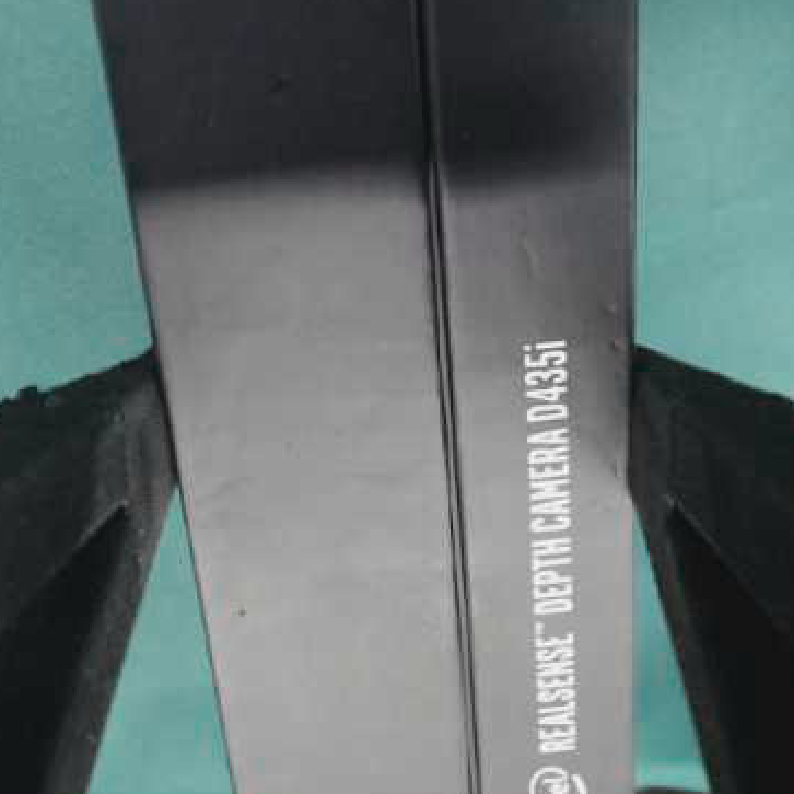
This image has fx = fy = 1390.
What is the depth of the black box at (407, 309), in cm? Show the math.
True span ≈ 5.0 cm
Opposite edges: (149, 309), (633, 309)
Span in pixels = 633 − 149 = 484 px
Distance = focal length × true span ÷ span in pixels = 1390 × 5.0 ÷ 484 = 14.4 cm
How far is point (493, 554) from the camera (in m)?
0.157
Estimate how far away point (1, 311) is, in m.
0.255
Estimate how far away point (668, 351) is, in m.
0.273
